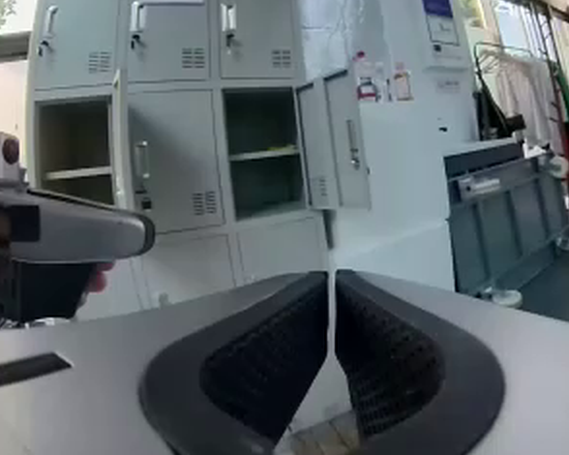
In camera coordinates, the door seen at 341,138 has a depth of 81.1 centimeters.
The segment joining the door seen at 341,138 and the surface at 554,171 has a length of 148.3 centimeters.
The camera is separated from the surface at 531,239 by 133.0 centimeters.
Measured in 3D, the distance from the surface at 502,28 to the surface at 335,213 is 316.2 centimeters.
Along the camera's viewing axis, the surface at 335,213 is 98.4 centimeters out.
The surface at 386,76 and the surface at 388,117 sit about 19.4 centimeters from each other.
